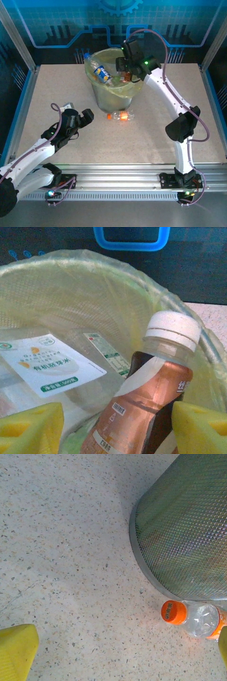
Comparing the bin at x=210, y=539 with the orange-capped bottle at x=196, y=619, the object at greater depth is the orange-capped bottle.
Between pixel x=148, y=674 and pixel x=37, y=658, the one more in the foreground is pixel x=37, y=658.
The z-distance from the camera to pixel x=53, y=635 is 7.8 inches.
